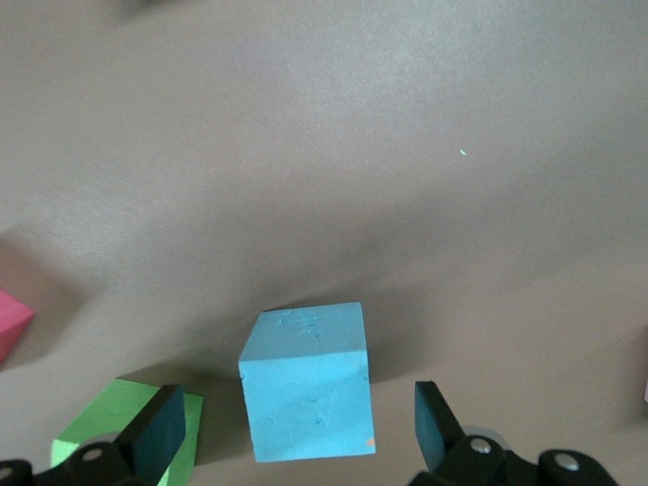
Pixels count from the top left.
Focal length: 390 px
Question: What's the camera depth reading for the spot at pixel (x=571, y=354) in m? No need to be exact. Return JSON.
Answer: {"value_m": 0.24}

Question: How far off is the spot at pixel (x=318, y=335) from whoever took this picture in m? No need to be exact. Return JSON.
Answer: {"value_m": 0.20}

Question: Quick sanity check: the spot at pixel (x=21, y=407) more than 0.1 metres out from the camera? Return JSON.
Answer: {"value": true}

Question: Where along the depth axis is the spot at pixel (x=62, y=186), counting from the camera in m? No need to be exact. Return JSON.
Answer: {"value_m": 0.23}

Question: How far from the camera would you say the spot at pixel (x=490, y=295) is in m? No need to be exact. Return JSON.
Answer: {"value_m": 0.23}

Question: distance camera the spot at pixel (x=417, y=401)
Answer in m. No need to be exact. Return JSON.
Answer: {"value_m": 0.14}

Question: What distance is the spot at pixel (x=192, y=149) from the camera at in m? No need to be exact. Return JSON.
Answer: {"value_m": 0.22}

